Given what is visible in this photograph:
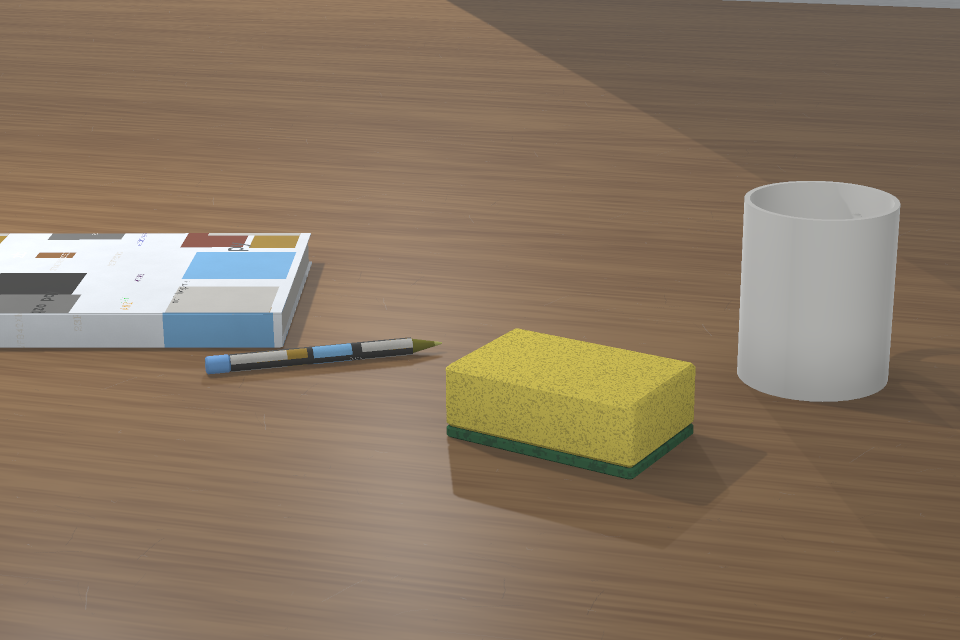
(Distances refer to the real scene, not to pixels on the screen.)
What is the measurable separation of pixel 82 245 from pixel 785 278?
0.492 m

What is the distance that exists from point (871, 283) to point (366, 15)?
134.1cm

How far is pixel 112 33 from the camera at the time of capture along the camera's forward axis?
2112mm

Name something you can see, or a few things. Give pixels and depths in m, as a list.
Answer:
- pen (315, 355): 1.047 m
- mug (817, 289): 0.971 m

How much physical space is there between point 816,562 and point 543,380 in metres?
0.177

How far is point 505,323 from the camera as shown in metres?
1.120

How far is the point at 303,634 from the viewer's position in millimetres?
748

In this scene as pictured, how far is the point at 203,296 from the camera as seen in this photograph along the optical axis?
1105mm

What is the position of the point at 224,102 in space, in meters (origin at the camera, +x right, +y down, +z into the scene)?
(-0.247, -0.210, 1.744)

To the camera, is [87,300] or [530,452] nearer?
[530,452]

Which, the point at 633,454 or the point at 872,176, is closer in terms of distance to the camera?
the point at 633,454

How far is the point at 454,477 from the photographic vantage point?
0.898 meters

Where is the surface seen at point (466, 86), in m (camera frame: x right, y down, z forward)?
(-0.014, -0.234, 1.809)

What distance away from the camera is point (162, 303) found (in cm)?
109.3

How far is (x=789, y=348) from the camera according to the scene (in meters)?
0.987

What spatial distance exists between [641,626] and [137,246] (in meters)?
0.571

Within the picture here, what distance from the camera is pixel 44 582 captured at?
794mm
